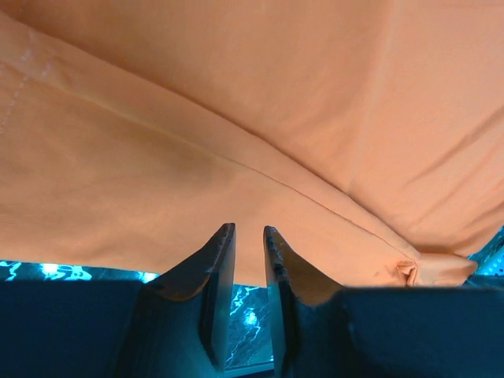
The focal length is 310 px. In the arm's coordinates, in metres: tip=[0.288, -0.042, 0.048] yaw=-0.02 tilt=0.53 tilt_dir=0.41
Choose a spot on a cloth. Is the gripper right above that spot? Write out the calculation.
Cloth: at (339, 124)
Going straight down, the gripper lands at: (222, 194)
Gap right in the image ≈ 0.078 m
Gap up in the image ≈ 0.027 m
Image right, in the arm's axes = (cos(yaw), sin(yaw)) = (cos(-0.02), sin(-0.02)) = (1.000, -0.020)
Image up, in the arm's axes = (-sin(yaw), cos(yaw)) = (0.020, 1.000)
Move = gap right × image right + gap up × image up = 0.078 × (1.000, -0.020) + 0.027 × (0.020, 1.000) = (0.079, 0.025) m
Goal = tip + move = (0.288, -0.042) + (0.079, 0.025) = (0.367, -0.017) m
Distance to move = √(0.079² + 0.025²) = 0.083 m
Lined up (within 0.02 m)? 0.083 ≥ 0.02, so no
